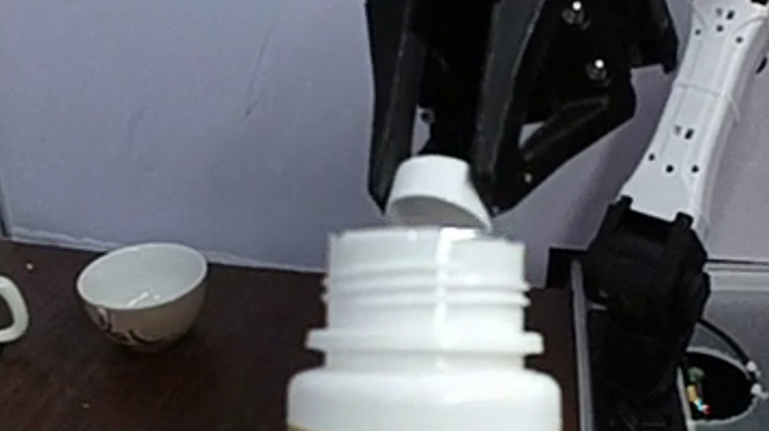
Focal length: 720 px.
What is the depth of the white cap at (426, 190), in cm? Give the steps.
True span ≈ 2.2 cm
Edge pixels: (392, 188), (478, 194)
Apparent span = √((478 − 392)² + (194 − 188)²) = 86 px
Distance = focal length × true span / apparent span = 720 × 2.2 / 86 = 18.4 cm
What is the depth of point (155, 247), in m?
0.648
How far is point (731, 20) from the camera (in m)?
0.499
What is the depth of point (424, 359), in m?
0.074
